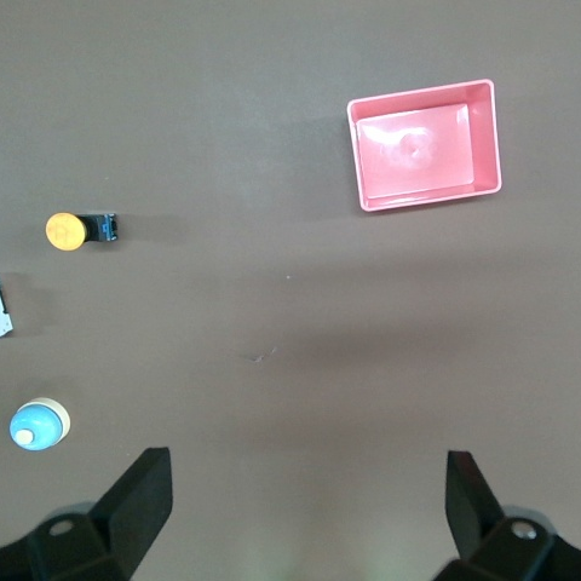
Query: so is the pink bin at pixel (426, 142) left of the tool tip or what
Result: no
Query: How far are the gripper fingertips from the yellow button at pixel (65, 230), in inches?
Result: 17.0 in
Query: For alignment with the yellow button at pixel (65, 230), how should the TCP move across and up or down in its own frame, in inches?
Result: 10.6 in to the left; 3.4 in up
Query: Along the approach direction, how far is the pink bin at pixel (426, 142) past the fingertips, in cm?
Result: 38.7 cm
